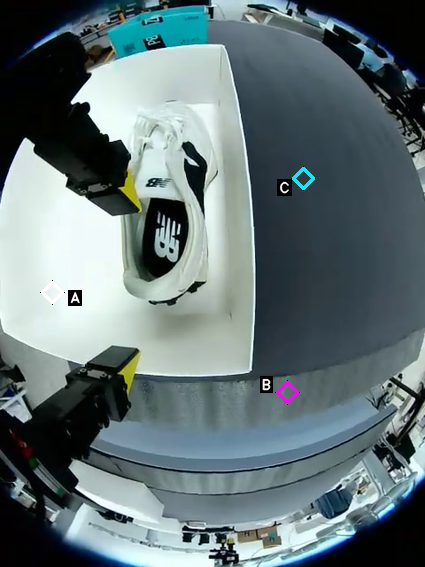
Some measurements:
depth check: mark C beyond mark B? no
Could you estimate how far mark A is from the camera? around 243 millimetres
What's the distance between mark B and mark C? around 361 millimetres
